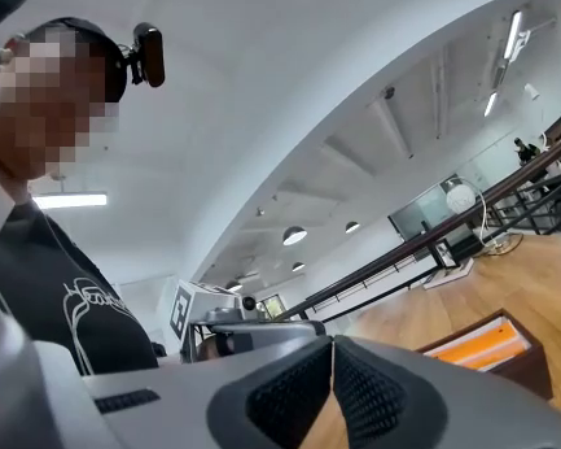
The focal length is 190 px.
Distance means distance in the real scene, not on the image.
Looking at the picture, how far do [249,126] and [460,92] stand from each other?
5.080 meters

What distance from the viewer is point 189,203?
311.7 cm

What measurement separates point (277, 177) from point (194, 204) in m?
1.659

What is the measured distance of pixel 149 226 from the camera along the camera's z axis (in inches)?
130.51

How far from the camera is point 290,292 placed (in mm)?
8493

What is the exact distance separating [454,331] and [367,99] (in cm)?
174.2

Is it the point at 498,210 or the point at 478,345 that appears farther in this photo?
the point at 498,210

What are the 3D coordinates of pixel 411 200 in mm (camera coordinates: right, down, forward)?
(4559, -936, 5881)

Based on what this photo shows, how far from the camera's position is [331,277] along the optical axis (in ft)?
24.737

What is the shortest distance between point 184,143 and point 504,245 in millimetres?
3552

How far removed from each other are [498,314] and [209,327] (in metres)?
0.406

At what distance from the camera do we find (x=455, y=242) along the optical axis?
190.13 inches

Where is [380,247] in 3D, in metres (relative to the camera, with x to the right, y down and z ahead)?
(3.584, 0.807, 6.404)

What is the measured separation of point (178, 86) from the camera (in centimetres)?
213.5

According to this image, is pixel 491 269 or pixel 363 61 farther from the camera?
pixel 363 61

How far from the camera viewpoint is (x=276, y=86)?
6.173 feet

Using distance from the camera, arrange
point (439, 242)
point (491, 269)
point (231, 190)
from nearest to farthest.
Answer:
1. point (491, 269)
2. point (439, 242)
3. point (231, 190)

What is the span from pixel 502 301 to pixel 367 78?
1.655 meters

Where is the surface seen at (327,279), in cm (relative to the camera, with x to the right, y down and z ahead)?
(186.1, 227.1, 764.1)

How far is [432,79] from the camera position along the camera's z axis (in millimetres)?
2759

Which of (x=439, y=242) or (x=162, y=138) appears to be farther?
(x=162, y=138)

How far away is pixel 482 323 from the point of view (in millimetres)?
179

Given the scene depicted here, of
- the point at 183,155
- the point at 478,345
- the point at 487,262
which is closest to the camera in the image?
the point at 478,345
